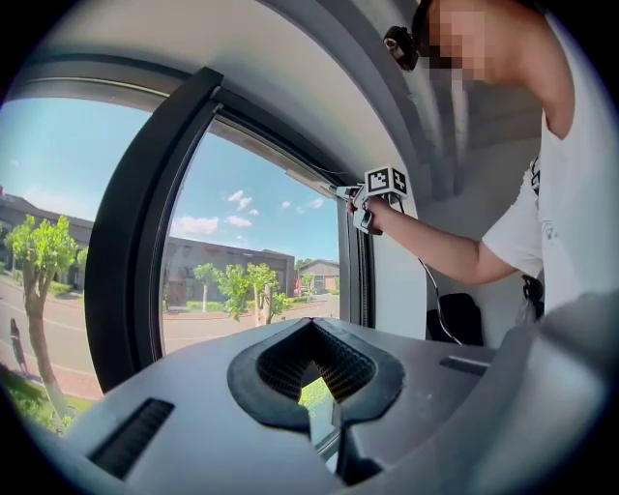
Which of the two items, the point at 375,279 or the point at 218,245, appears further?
the point at 375,279

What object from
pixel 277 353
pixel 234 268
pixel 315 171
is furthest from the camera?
pixel 315 171

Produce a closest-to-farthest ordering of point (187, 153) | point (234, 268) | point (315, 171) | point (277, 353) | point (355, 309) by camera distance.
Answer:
point (277, 353)
point (187, 153)
point (234, 268)
point (315, 171)
point (355, 309)

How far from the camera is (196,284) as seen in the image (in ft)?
0.95

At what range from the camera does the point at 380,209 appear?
0.33m

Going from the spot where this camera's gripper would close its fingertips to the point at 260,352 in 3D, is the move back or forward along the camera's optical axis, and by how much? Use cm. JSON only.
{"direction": "back", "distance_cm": 5.0}

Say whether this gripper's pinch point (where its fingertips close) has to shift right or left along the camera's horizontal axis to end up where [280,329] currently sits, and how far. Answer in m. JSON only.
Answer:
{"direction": "left", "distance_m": 0.027}

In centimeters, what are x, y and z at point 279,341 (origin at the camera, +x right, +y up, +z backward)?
(-1.7, -5.4, -7.2)

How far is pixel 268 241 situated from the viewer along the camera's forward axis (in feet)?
1.52

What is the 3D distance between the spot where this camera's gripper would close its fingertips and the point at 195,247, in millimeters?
343

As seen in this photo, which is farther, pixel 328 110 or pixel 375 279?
pixel 375 279

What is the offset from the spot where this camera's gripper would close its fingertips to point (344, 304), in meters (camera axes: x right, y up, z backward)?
(0.181, -0.263, -0.630)

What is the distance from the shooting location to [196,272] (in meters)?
0.30

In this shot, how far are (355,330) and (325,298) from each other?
23.37 inches

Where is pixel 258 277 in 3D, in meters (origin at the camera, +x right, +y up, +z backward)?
(-0.153, -0.100, -0.424)

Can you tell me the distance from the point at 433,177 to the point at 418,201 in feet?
1.57

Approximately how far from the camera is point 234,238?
1.254 feet

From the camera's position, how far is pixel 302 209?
0.58 meters

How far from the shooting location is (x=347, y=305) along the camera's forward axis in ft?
2.46

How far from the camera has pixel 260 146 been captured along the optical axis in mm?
450

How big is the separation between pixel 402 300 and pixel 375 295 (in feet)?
0.47

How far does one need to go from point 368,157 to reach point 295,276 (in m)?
0.68

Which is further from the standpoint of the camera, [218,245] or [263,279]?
[263,279]

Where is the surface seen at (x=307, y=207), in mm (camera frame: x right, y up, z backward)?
(-10, 158, -600)

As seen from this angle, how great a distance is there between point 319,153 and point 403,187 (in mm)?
403

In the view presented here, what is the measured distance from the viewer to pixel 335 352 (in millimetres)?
77

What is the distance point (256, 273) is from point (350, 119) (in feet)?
2.18
